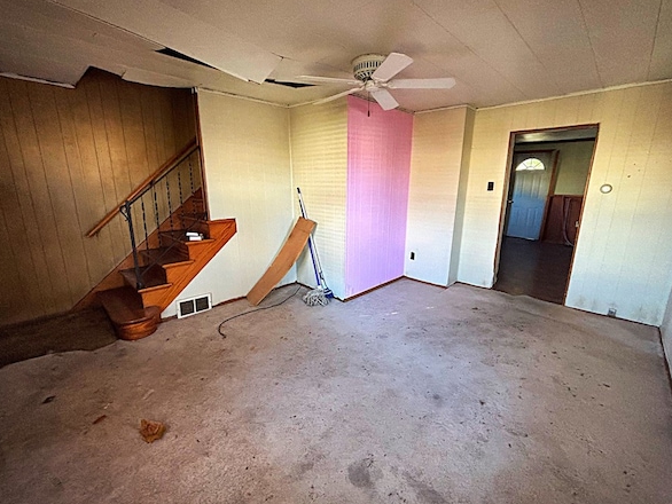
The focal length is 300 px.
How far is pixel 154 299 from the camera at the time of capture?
9.70 feet

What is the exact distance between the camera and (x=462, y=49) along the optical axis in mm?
1978

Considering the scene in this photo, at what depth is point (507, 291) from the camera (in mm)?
3847

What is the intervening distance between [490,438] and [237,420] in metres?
1.49

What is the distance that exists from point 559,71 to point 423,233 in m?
2.18

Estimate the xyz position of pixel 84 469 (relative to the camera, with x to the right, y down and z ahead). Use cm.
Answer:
(-128, 110, 155)

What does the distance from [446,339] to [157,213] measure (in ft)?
11.7

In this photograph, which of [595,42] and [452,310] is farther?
[452,310]

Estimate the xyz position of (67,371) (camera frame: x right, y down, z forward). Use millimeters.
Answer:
(-2022, 898, 2283)

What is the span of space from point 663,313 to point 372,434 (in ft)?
10.4

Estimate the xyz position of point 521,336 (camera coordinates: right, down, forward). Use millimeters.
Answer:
(1747, 788, 2771)

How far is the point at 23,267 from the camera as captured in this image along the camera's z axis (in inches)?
116

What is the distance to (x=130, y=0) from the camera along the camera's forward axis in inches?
57.0

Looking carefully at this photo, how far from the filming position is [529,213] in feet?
23.6

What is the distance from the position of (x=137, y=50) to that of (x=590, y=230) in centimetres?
438

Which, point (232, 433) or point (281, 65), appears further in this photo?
point (281, 65)

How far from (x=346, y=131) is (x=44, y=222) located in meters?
3.17

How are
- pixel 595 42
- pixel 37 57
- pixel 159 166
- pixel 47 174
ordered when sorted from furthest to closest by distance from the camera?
pixel 159 166 > pixel 47 174 > pixel 37 57 > pixel 595 42

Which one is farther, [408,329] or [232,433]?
[408,329]

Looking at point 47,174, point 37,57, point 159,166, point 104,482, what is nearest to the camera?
point 104,482

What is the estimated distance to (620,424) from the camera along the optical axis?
5.86ft

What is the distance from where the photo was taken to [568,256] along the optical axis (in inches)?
222

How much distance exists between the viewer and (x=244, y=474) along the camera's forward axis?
1514 mm
